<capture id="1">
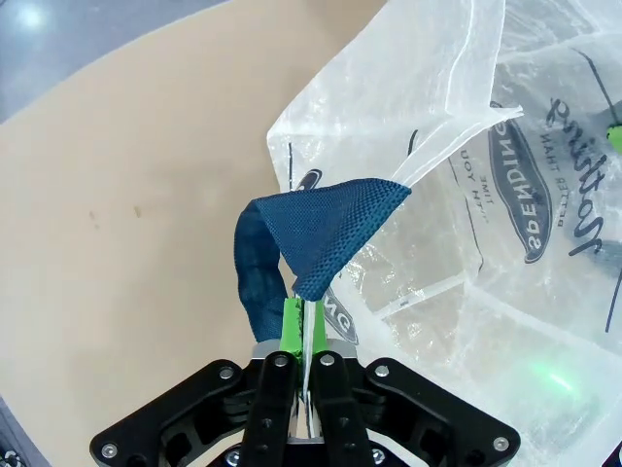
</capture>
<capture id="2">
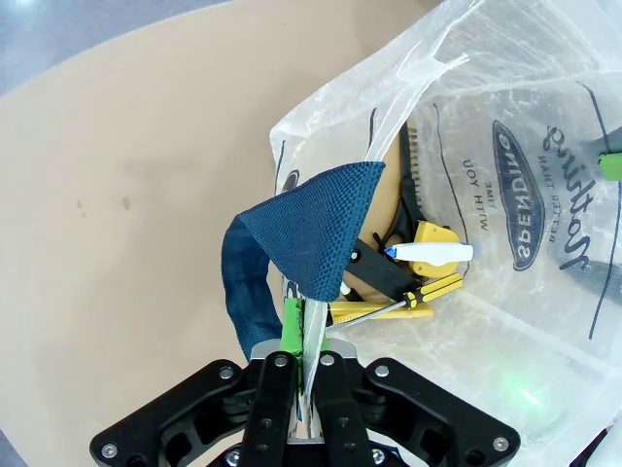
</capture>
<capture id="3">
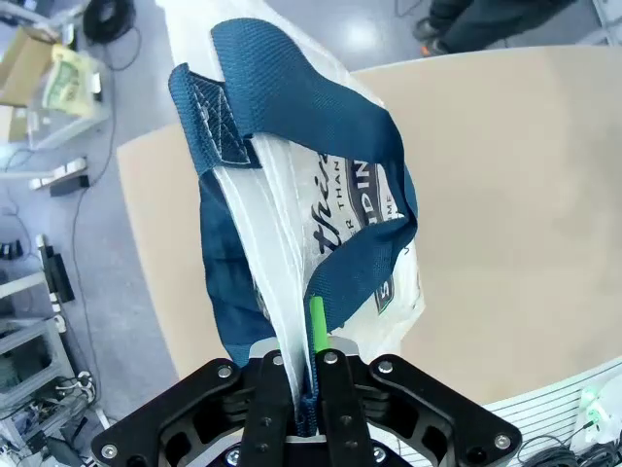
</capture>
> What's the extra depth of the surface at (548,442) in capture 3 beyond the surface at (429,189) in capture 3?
228 millimeters
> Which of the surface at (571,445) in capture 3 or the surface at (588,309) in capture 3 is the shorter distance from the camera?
the surface at (588,309) in capture 3
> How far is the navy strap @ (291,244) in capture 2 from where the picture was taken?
121 millimeters
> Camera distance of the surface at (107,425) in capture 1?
363 millimeters
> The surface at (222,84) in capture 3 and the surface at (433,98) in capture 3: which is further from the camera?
the surface at (433,98) in capture 3
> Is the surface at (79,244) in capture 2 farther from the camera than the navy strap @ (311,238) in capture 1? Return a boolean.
true
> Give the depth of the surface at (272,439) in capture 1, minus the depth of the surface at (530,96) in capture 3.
-368 millimeters
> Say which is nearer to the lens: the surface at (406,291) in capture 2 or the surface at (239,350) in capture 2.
the surface at (406,291) in capture 2
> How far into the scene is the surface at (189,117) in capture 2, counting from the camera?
341 millimeters
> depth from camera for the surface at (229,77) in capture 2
344 millimeters
